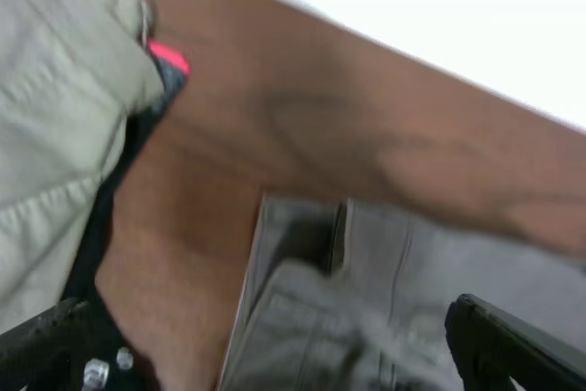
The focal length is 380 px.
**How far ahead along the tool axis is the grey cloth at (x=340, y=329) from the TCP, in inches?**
About 3.9 inches, forward only.

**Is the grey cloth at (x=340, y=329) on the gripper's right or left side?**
I'm going with right.

